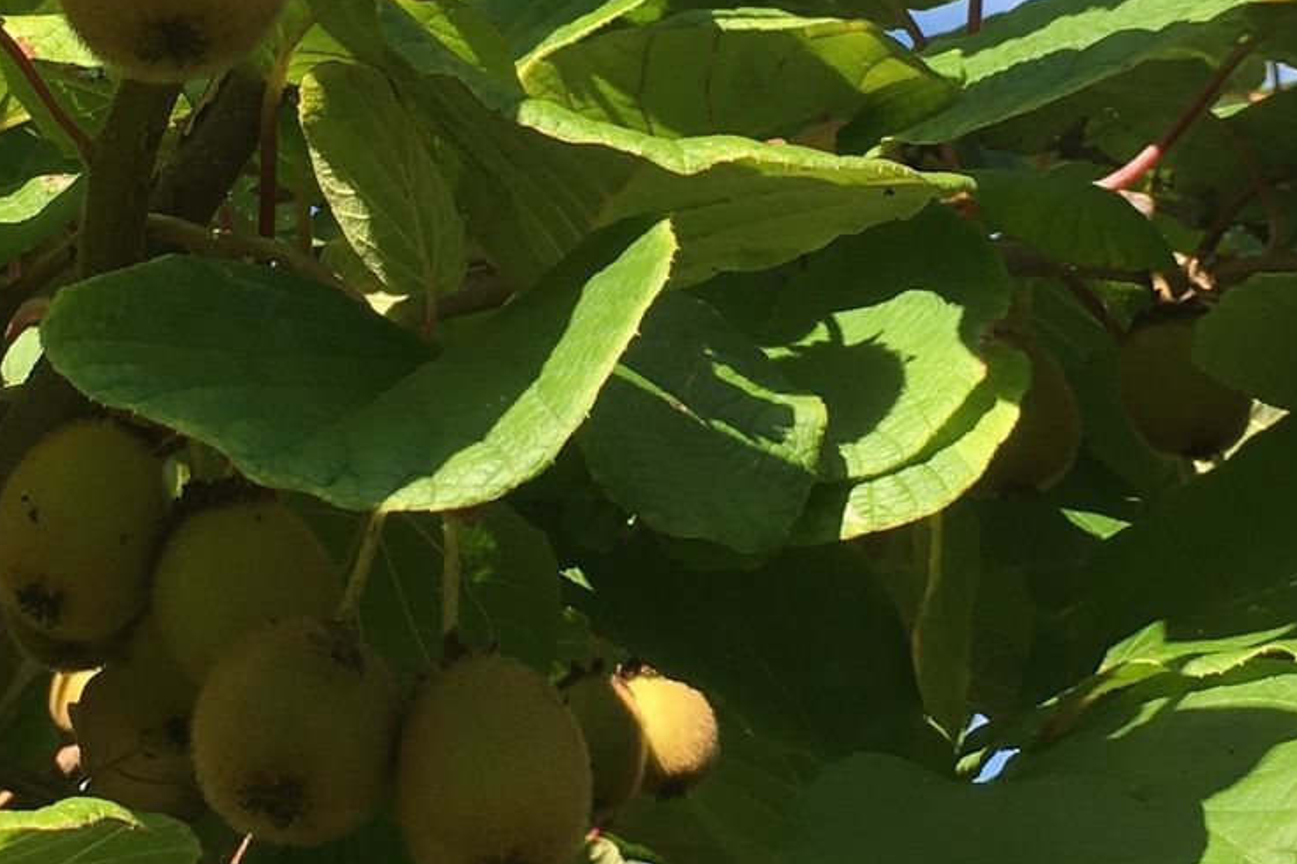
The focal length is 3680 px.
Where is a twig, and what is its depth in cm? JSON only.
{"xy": [1179, 122], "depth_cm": 108.5}
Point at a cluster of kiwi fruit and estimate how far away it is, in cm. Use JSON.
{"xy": [300, 685], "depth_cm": 81.5}
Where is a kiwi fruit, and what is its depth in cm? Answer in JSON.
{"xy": [492, 780], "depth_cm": 81.7}
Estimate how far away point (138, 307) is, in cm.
78.8
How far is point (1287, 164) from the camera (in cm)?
118.9
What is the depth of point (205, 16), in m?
0.792
